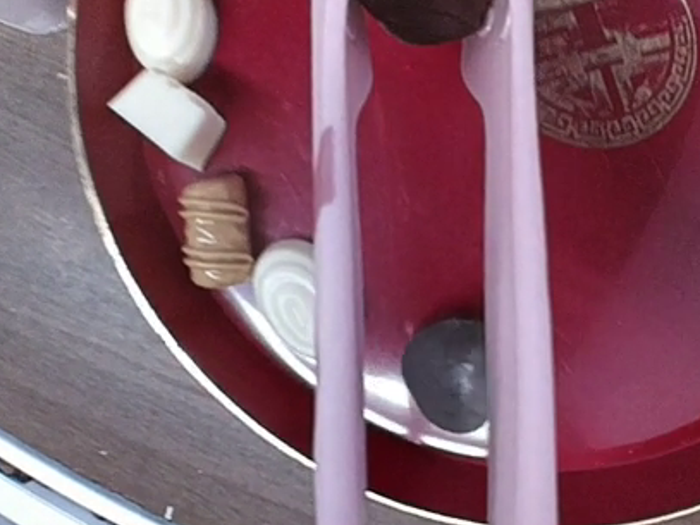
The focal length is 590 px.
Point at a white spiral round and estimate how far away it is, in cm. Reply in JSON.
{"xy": [284, 276], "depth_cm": 15.9}
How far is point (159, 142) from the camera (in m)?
0.135
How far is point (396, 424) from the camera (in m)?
0.185
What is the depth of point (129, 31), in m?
0.138
